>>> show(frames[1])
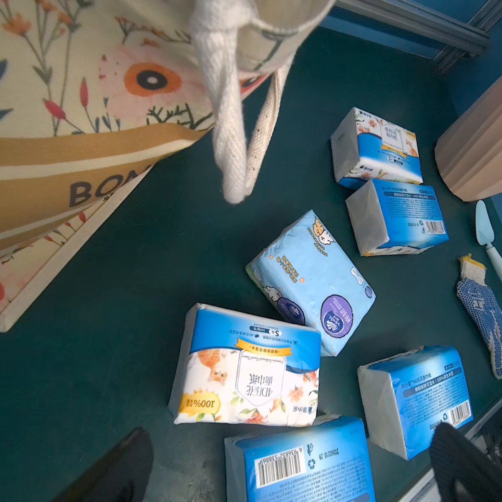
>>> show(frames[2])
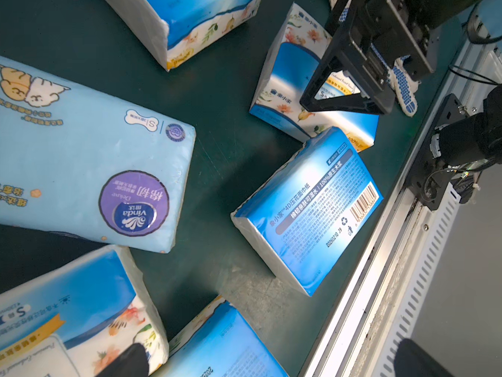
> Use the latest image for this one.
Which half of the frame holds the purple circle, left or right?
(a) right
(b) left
(b)
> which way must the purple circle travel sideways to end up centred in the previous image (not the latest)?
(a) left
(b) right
(a)
